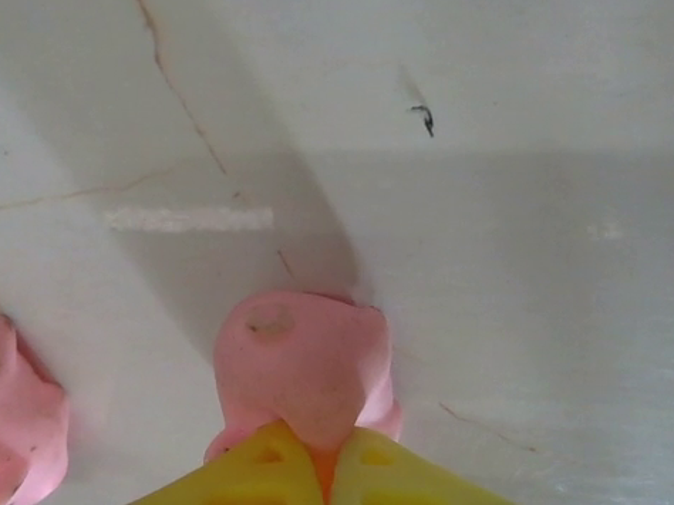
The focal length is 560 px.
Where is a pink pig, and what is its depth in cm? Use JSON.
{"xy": [302, 367], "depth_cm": 9.0}
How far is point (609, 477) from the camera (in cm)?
10.8
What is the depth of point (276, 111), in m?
0.085
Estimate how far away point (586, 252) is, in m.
0.088
